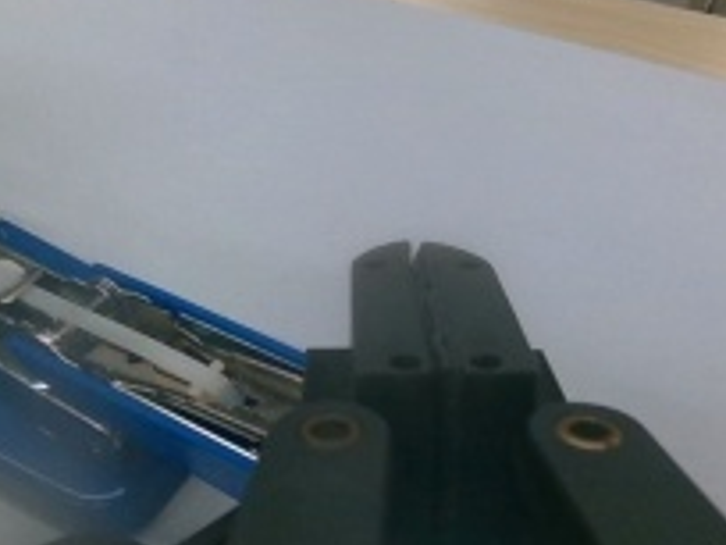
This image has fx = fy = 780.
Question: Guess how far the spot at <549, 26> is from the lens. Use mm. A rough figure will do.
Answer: ~348 millimetres

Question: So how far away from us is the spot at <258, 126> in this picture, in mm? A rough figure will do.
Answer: ~249 millimetres

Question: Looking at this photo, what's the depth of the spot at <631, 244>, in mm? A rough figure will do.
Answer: ~208 millimetres

